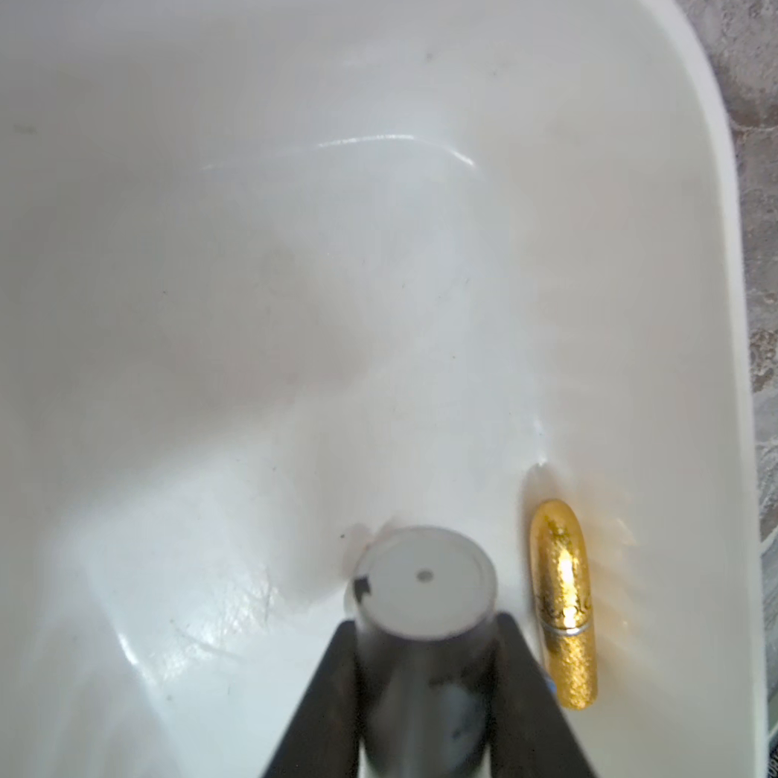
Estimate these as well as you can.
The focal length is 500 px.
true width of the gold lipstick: 1.9 cm.
